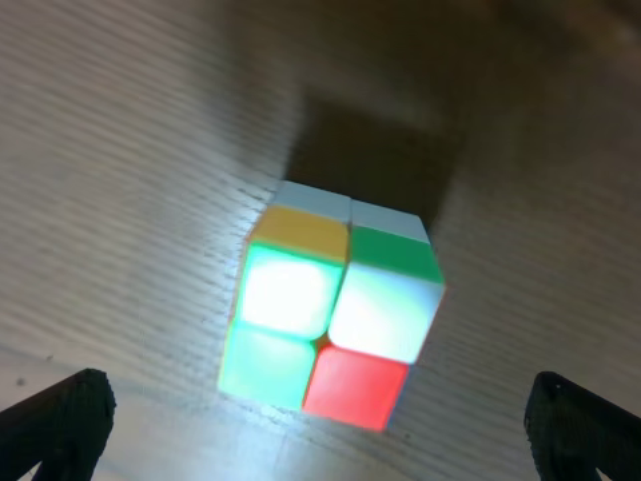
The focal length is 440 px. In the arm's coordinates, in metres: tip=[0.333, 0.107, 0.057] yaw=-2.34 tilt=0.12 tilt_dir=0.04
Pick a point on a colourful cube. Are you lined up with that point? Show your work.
Colourful cube: at (341, 289)
Where the gripper would land: (315, 346)
Gap right in the image: about 0.006 m
Gap up in the image: about 0.017 m
Image right, in the arm's axes = (cos(yaw), sin(yaw)) = (cos(-2.34), sin(-2.34)) = (-0.696, -0.718)
Image up, in the arm's axes = (-sin(yaw), cos(yaw)) = (0.718, -0.696)
Move = gap right * image right + gap up * image up = 0.006 * (-0.696, -0.718) + 0.017 * (0.718, -0.696) = (0.008, -0.016) m
Goal = tip + move = (0.333, 0.107) + (0.008, -0.016) = (0.341, 0.091) m
Length of the move = sqrt(0.008^2 + (-0.016)^2) = 0.018 m
Lined up (within 0.02 m)? 0.018 < 0.02, so yes
